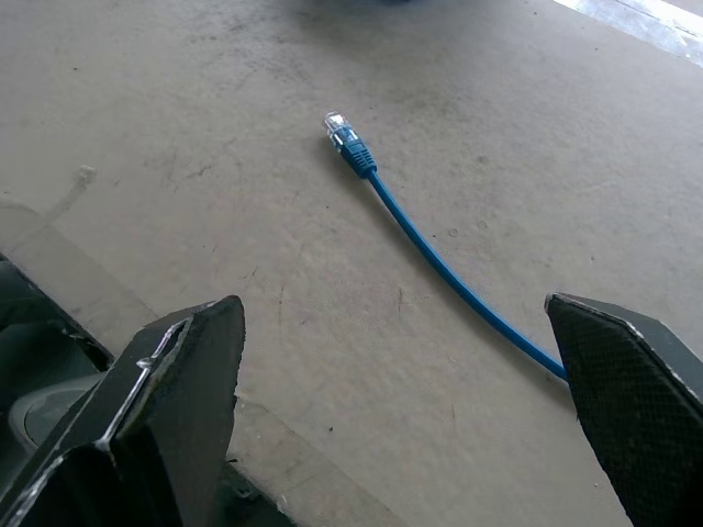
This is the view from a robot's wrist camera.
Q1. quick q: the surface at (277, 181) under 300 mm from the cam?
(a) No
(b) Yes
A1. (b)

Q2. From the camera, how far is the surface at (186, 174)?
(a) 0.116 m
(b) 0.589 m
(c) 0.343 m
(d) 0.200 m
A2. (d)

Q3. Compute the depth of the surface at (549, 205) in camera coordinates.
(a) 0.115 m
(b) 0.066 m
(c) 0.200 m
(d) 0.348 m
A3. (c)

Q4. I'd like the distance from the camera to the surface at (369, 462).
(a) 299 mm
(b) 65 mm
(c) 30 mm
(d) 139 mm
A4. (d)

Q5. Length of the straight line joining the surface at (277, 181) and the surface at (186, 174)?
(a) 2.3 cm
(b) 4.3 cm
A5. (b)

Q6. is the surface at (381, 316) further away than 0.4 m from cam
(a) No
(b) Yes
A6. (a)

